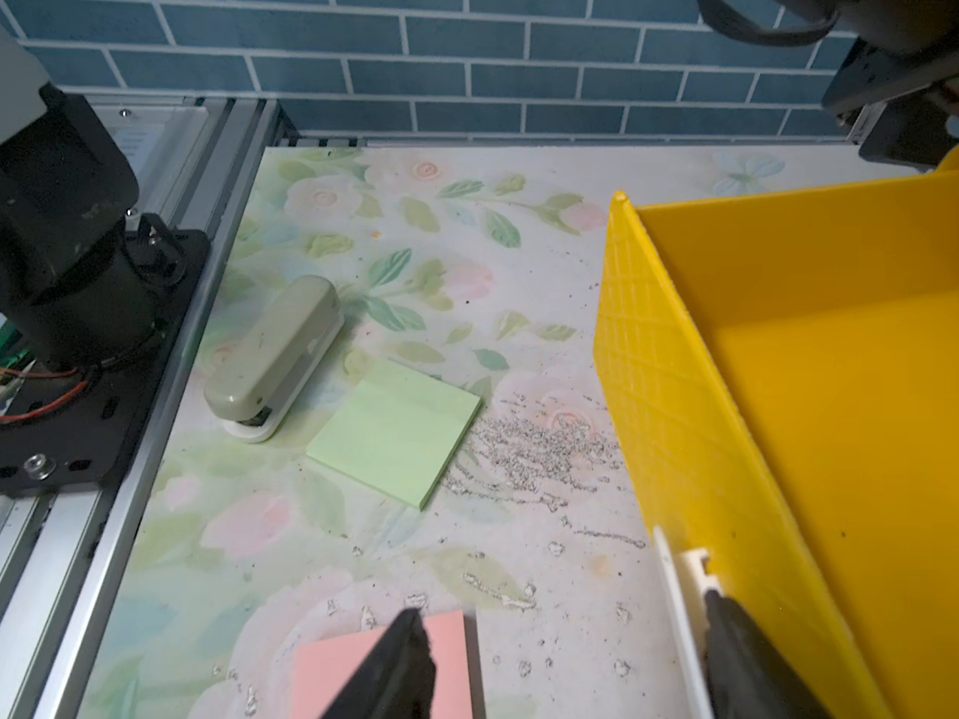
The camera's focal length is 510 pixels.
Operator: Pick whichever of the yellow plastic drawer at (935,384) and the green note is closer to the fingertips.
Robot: yellow plastic drawer
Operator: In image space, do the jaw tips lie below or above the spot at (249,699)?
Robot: above
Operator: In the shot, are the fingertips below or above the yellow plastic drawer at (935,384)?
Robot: below
